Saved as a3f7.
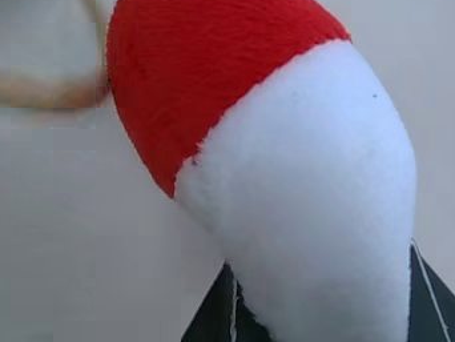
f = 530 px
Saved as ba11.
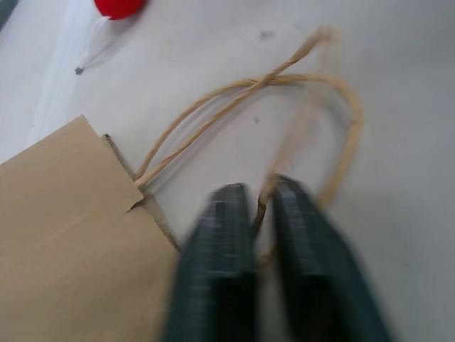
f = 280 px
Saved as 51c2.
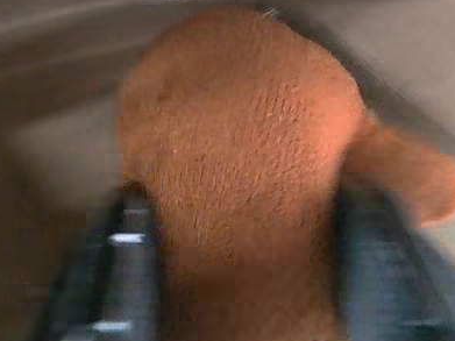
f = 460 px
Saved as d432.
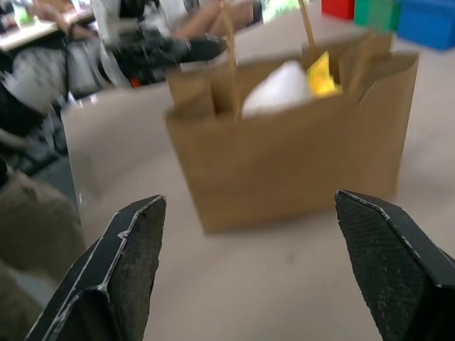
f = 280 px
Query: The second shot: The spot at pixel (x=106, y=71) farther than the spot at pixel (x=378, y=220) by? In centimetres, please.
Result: 12.6 cm behind.
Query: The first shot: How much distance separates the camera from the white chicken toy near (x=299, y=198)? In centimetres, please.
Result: Depth: 5.9 cm.
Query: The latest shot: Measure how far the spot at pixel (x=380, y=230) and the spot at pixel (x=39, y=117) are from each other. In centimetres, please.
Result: I get 41.6 cm.
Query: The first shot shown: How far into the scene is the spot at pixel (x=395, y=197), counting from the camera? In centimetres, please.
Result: Looks like 6.2 cm.
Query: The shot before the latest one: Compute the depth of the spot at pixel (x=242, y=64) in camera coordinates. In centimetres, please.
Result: Looks like 9.2 cm.
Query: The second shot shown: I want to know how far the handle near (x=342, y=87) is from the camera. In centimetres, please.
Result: About 10.6 cm.
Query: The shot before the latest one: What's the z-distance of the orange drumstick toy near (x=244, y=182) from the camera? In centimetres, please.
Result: 8.7 cm.
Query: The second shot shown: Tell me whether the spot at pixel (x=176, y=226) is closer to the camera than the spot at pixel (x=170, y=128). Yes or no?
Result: Yes
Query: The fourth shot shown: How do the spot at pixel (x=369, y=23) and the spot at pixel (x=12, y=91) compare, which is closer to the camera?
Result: The spot at pixel (x=12, y=91).
